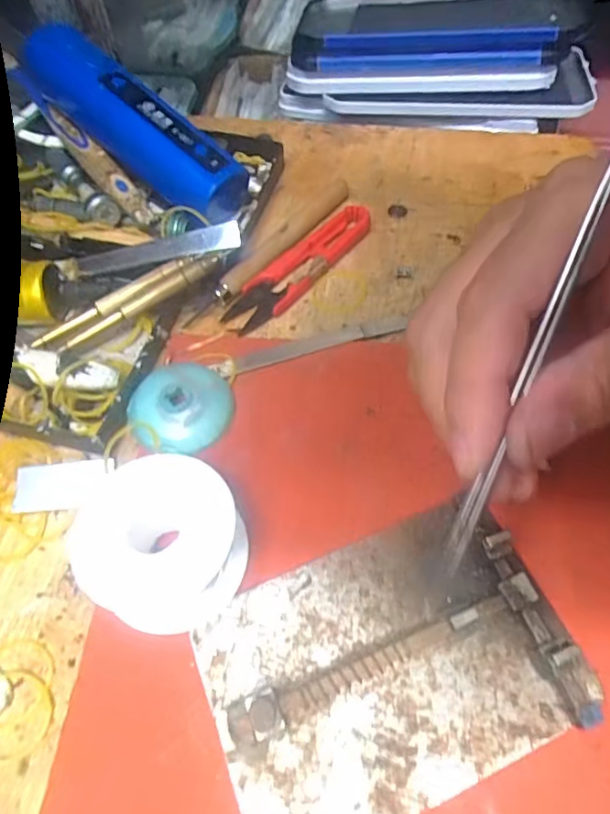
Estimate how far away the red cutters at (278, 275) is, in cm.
28.0
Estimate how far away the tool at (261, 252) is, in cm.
28.6
